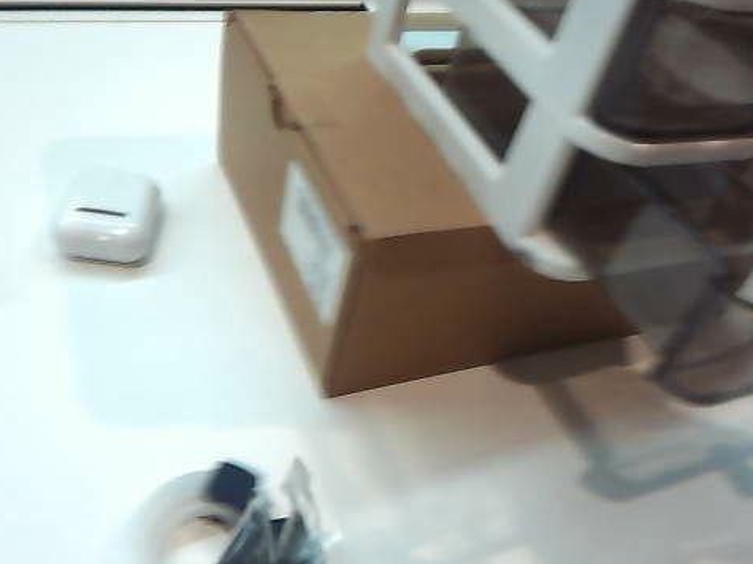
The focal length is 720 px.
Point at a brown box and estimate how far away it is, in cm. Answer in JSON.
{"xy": [400, 285], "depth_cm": 26.7}
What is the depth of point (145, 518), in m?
0.252
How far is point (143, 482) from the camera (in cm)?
26.2
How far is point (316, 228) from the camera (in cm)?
28.3
